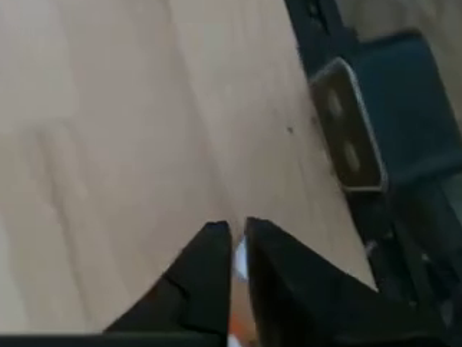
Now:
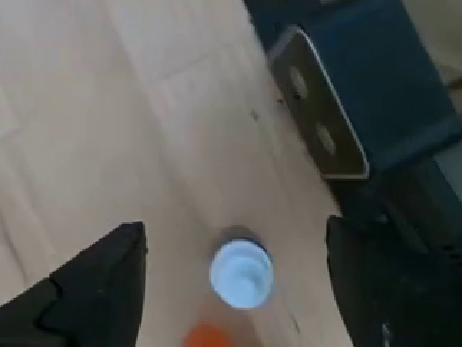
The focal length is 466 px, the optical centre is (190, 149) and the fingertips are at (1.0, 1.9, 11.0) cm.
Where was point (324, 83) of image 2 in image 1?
[358, 108]
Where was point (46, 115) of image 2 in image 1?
[105, 103]
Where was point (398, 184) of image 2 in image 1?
[407, 205]
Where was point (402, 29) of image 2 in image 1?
[427, 73]
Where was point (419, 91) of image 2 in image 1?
[436, 124]
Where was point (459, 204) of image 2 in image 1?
[458, 225]
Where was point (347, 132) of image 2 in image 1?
[371, 152]
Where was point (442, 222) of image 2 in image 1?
[439, 238]
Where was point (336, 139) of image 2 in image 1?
[360, 157]
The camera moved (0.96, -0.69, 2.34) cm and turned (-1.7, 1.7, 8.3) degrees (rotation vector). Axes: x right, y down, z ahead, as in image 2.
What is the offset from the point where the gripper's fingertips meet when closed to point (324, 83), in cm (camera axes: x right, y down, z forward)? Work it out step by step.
In image 1: (358, 108)
Lens distortion: small, but there's too little parallax to triangulate reliably
Estimated depth: about 11.3 cm
Right of the camera = (x - centre x) * depth / focal length = (324 - 190) * 11.3 / 466 = 3.2 cm
Down from the camera = (y - centre y) * depth / focal length = (83 - 149) * 11.3 / 466 = -1.6 cm
From the fingertips = (right, down, depth) - fingertips = (3.2, -1.6, 11.3) - (1.0, 1.9, 11.0) = (2.2, -3.5, 0.3) cm
Would the fingertips close on that exact spot? no
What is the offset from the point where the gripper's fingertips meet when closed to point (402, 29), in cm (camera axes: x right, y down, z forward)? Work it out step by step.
In image 1: (427, 73)
Lens distortion: small
With the camera's turn undone = (427, 73) rotated by (1.7, -1.7, -8.3) degrees = (397, 28)
Shift in x = 397 - 402 = -5 px, too small to triangulate
Estimated depth: about 10.9 cm
Right of the camera = (x - centre x) * depth / focal length = (402 - 190) * 10.9 / 466 = 5.0 cm
Down from the camera = (y - centre y) * depth / focal length = (29 - 149) * 10.9 / 466 = -2.8 cm
From the fingertips = (right, down, depth) - fingertips = (5.0, -2.8, 10.9) - (1.0, 1.9, 11.0) = (4.0, -4.7, -0.1) cm
Would the fingertips close on that exact spot? no
